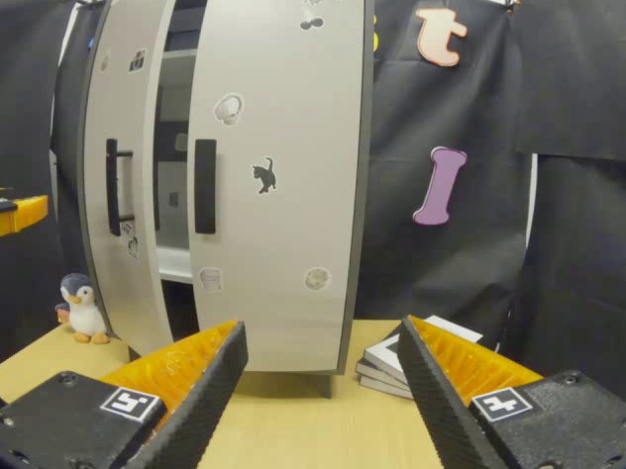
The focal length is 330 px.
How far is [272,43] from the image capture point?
0.397 m

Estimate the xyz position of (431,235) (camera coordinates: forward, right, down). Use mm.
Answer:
(1035, 405, 13)

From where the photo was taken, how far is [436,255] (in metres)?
1.057

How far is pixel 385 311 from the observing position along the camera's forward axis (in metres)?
1.136

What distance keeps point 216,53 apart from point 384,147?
679 mm

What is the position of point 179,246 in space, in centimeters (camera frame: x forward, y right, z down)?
(76.3, -34.0, 4.2)

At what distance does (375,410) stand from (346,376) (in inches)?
5.75

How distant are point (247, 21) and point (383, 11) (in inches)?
28.78

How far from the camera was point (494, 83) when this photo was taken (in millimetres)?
852

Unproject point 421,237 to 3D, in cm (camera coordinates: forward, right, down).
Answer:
(104.0, 37.0, 1.9)

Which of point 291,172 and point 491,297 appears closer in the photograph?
point 291,172

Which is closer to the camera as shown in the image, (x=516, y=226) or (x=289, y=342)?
(x=289, y=342)

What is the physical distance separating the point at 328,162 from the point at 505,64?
0.941 meters

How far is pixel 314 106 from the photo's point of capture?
16.90 inches

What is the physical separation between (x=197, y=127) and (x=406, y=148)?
717 millimetres

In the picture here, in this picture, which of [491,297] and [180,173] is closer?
[180,173]

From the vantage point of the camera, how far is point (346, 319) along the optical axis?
54.3 centimetres

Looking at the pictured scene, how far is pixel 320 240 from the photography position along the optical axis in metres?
0.493

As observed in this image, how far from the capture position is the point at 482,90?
85.8cm

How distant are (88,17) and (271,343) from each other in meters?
1.744

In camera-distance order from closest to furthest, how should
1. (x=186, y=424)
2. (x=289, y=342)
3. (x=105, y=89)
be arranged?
(x=186, y=424)
(x=105, y=89)
(x=289, y=342)

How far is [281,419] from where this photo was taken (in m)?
0.578

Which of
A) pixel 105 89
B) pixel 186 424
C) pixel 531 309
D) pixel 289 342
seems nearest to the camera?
pixel 186 424
